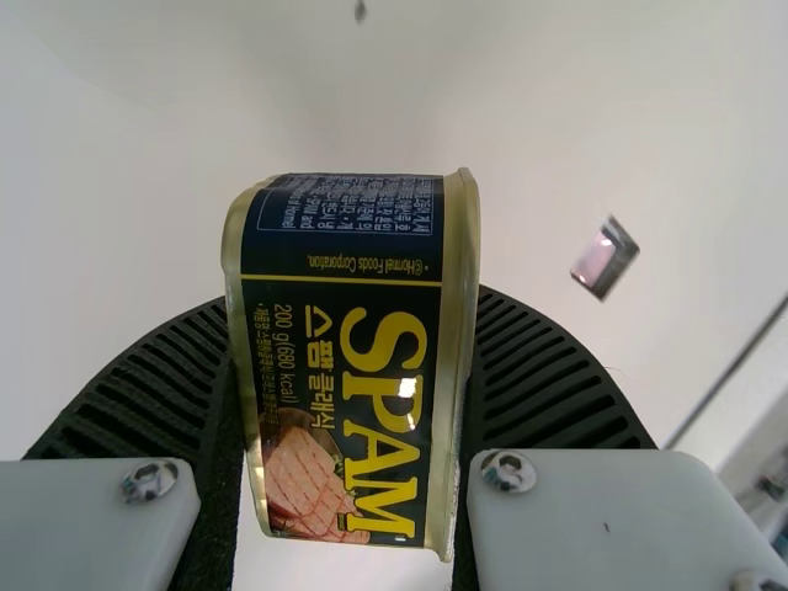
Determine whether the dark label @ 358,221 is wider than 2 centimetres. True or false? True
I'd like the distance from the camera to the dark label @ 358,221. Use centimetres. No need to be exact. About 9 centimetres
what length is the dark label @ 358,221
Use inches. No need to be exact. About 3 inches
